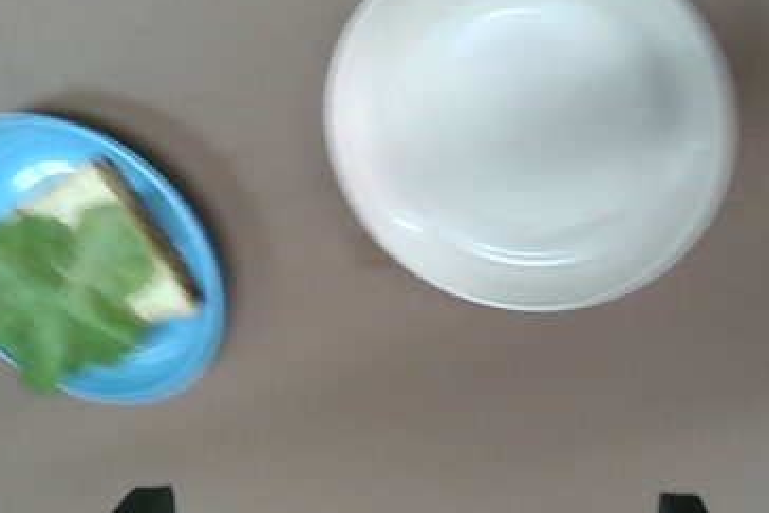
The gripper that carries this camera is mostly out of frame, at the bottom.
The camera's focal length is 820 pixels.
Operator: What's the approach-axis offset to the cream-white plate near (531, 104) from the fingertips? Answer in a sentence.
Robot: Depth-wise, along the approach, the cream-white plate near (531, 104) lies in front of the fingers by 26.5 cm.
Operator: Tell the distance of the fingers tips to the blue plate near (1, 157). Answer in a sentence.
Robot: The Euclidean distance from the gripper fingertips to the blue plate near (1, 157) is 43.3 cm.
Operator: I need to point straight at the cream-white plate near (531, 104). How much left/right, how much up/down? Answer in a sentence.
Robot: The gripper is lined up with the cream-white plate near (531, 104) once it moves 4.0 cm to the right and 8.5 cm up.
